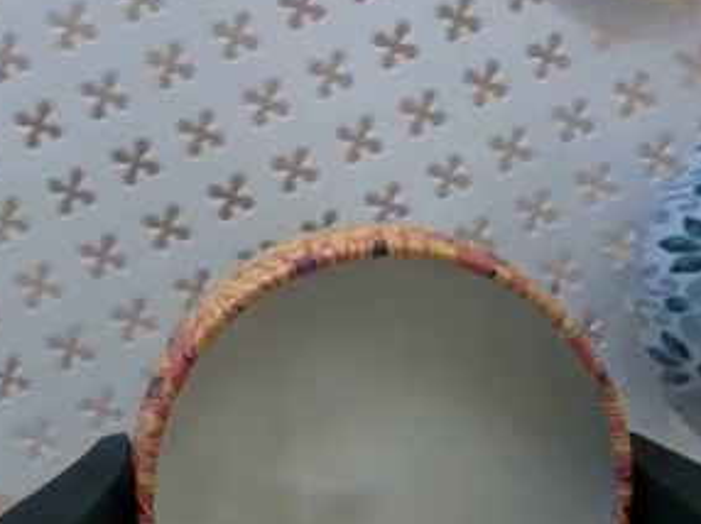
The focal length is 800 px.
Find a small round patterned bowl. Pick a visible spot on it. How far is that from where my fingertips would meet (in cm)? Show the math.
Where the fingertips would meet: at (388, 481), depth ≈ 10.9 cm
Small round patterned bowl: at (383, 459), depth ≈ 9.9 cm
Ahead = object depth - fingertip depth = 9.9 - 10.9 = -1.0 cm
Right of the fingertips ≈ -0.2 cm
Down from the fingertips ≈ -0.4 cm
Straight-line distance = sqrt(ahead^2 + right^2 + down^2) = sqrt((-1.0)^2 + (-0.2)^2 + (-0.4)^2) = 1.1 cm
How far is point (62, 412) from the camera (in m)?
0.134
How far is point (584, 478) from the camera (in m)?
0.098
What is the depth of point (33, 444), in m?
0.135
